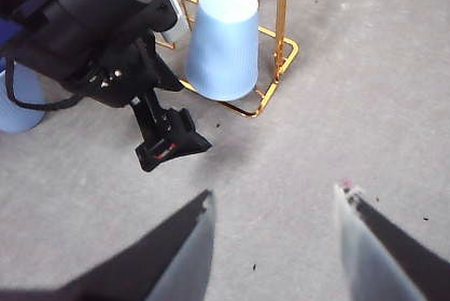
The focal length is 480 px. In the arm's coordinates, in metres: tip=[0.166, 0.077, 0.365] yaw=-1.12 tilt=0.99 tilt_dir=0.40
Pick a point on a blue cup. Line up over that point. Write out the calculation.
Blue cup: at (222, 65)
Spot straight below the gripper: below the image
Offset right in the image ≈ -0.040 m
Offset up in the image ≈ 0.256 m
Image right, in the arm's axes = (cos(yaw), sin(yaw)) = (cos(-1.12), sin(-1.12)) = (0.436, -0.900)
Image up, in the arm's axes = (-sin(yaw), cos(yaw)) = (0.900, 0.436)
Move = offset right × image right + offset up × image up = -0.040 × (0.436, -0.900) + 0.256 × (0.900, 0.436) = (0.213, 0.148) m
Goal = tip + move = (0.166, 0.077) + (0.213, 0.148) = (0.379, 0.225) m
Length of the move = √(0.213² + 0.148²) = 0.259 m
Lined up before moving (within 0.02 m)? 0.259 ≥ 0.02, so no
